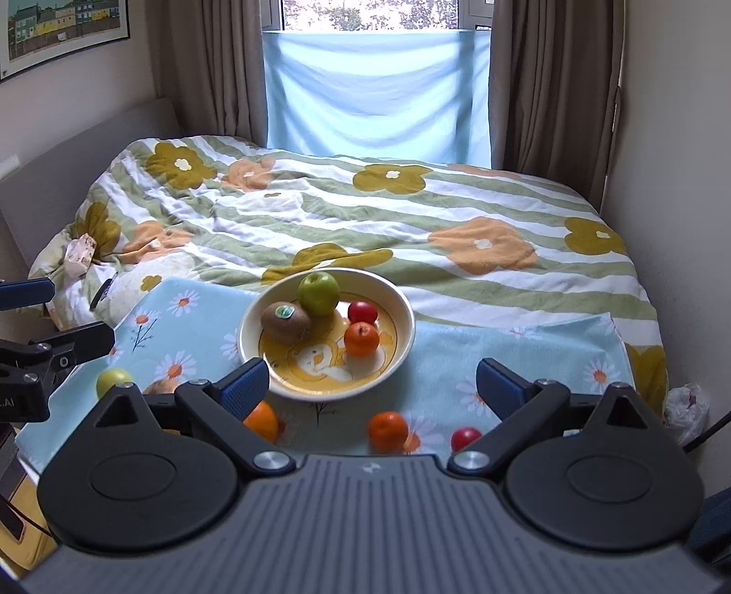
> For grasp planning: is the width of the green apple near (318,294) less than 2 centimeters?
no
> which way should the daisy cloth near (181,335) move sideways to be horizontally centered in the image? one word please.
right
> Keeping the bowl near (313,370) where it is, which way must the daisy cloth near (181,335) be moved to reach it, right or left?
right
> The bowl near (313,370) needs to end up where the kiwi near (285,320) is; how far left/right, up/down and forward/back should it go by the camera's axes? (in cm)
3.2 centimeters to the left, then 5.3 centimeters up, then 1.0 centimeters forward
